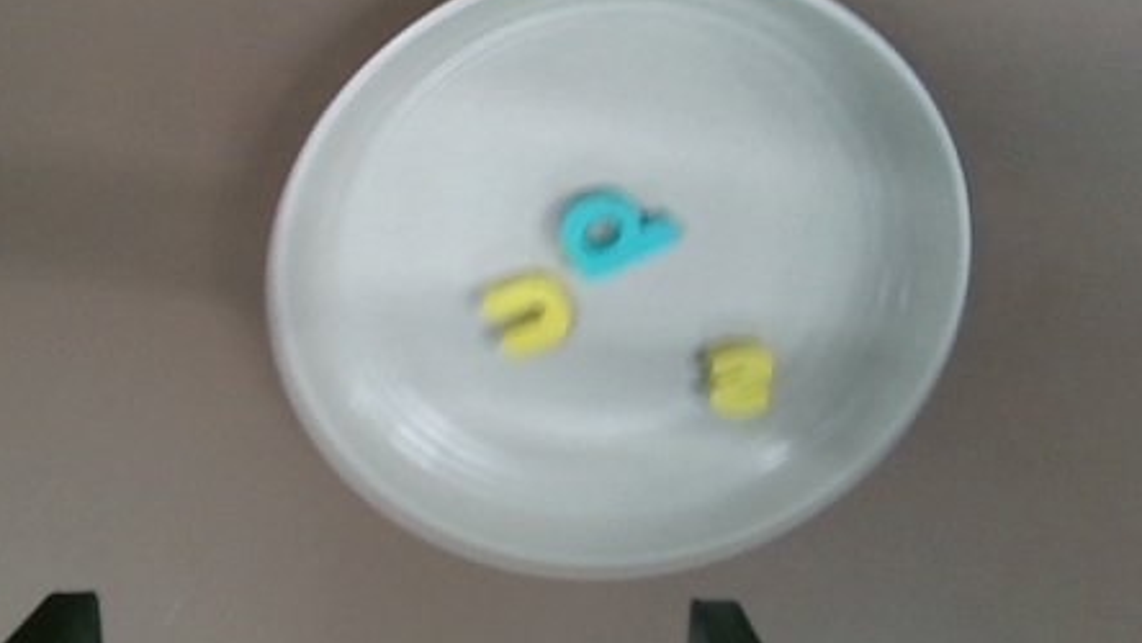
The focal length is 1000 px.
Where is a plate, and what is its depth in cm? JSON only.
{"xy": [621, 253], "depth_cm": 29.6}
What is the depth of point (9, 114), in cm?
28.8
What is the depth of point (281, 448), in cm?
33.9
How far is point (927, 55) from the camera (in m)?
0.279
